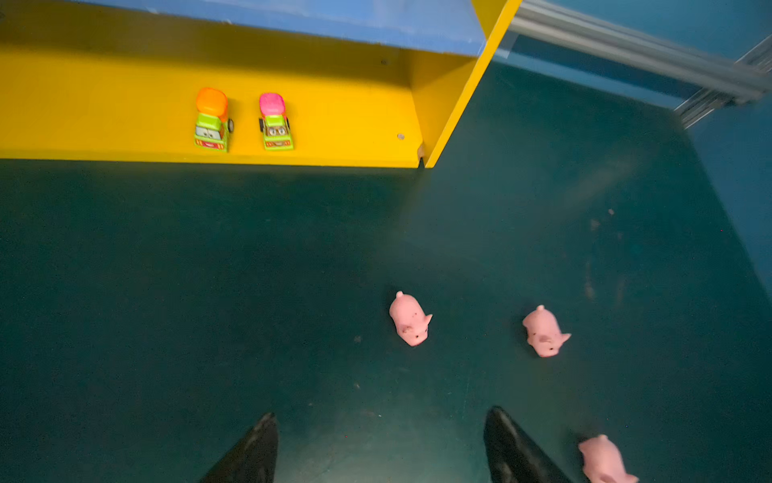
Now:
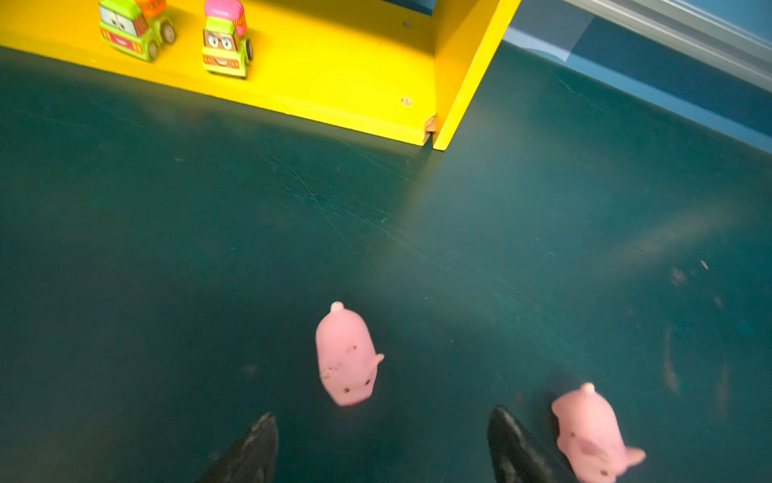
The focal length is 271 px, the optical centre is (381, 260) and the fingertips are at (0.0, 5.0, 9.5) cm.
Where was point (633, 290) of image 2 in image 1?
[565, 240]
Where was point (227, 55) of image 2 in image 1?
[282, 138]
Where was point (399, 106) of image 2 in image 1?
[397, 141]
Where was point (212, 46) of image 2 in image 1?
[272, 135]
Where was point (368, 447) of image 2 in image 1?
[430, 364]
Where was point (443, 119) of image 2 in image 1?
[431, 147]
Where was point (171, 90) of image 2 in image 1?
[242, 166]
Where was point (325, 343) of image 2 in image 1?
[399, 315]
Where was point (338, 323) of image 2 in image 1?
[404, 303]
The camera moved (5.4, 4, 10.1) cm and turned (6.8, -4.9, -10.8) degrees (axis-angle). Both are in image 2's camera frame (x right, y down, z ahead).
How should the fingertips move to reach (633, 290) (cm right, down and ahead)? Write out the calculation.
Same point in image 1: (565, 240)
Lens distortion: small
Without the rotation = (565, 240) rotated by (-6.8, 4.9, 10.8) degrees = (600, 311)
Disparity in x = 600 - 633 = -33 px
Pixels from centre = 600 - 381 = 219 px
Depth = (focal length * move right - pixels from centre * move ahead) / disparity = (271 * 5.4 - 219 * 10.1) / (-33) = (1463.4 - 2211.9) / (-33) = -748.5 / (-33) = 22.7 cm
Right of the camera ~ 21.2 cm
Down from the camera ~ 2.2 cm
Offset = (right, down, depth) - fingertips = (21.2, 2.2, 22.7) - (0.0, 5.0, 9.5) = (21.2, -2.8, 13.2) cm
Between the fingers? no
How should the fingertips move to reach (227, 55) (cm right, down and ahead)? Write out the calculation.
Same point in image 1: (282, 138)
Lens distortion: small
Without the rotation = (282, 138) rotated by (-6.8, 4.9, 10.8) degrees = (331, 164)
Disparity in y = 164 - 55 = 109 px
Pixels from centre = 164 - 260 = -96 px
Depth = (focal length * move down - pixels from centre * move ahead) / disparity = (271 * 4 - (-96) * 10.1) / 109 = (1084 - (-969.6)) / 109 = 2053.6 / 109 = 18.8 cm
Right of the camera ~ -10.7 cm
Down from the camera ~ -13.4 cm
Offset = (right, down, depth) - fingertips = (-10.7, -13.4, 18.8) - (0.0, 5.0, 9.5) = (-10.7, -18.4, 9.3) cm
Between the fingers? no
